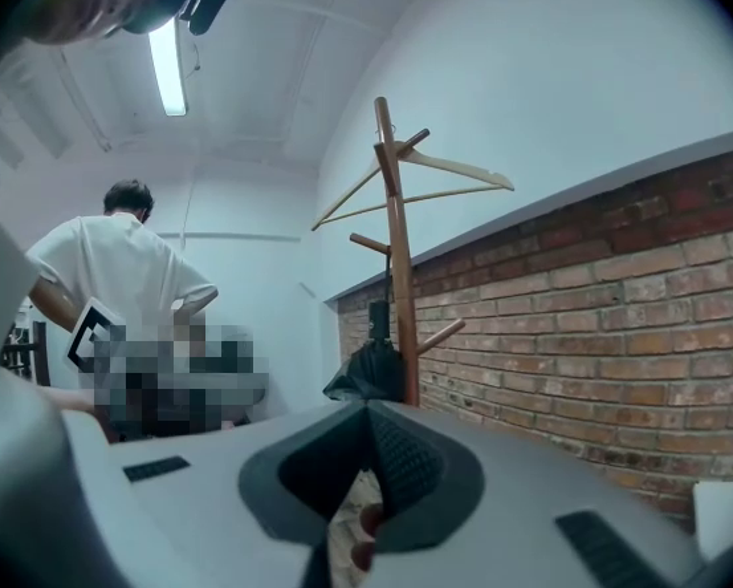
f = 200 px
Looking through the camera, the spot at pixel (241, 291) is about 178 centimetres away.
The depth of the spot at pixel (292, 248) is 207 centimetres.
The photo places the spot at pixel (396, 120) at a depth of 83 centimetres.
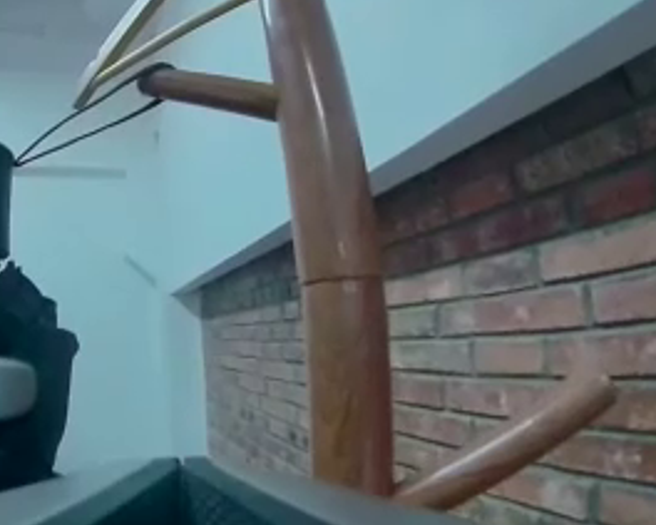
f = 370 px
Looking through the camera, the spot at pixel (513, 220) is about 55 centimetres away.
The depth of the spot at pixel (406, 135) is 52 centimetres.
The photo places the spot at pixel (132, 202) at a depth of 181 centimetres.
